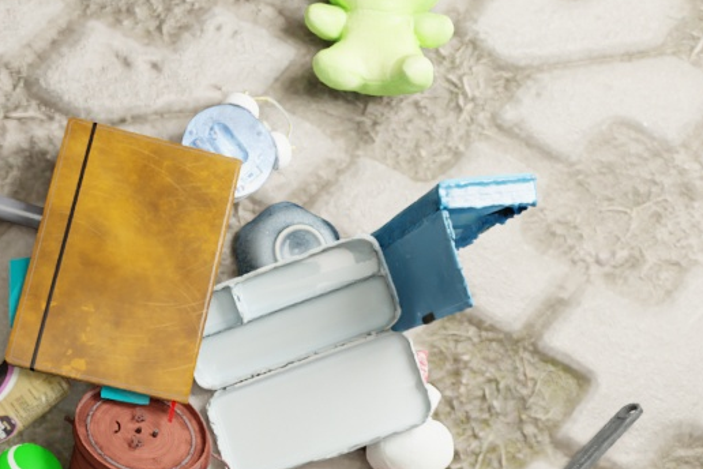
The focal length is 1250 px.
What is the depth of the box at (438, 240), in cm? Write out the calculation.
Edge pixels: (532, 175), (393, 329)
True span: about 18.7 cm
Span in pixels = sqrt((532 - 393)^2 + (329 - 175)^2) = 207 px
Distance = focal length * true span / span in pixels = 1250 * 18.7 / 207 = 112.9 cm
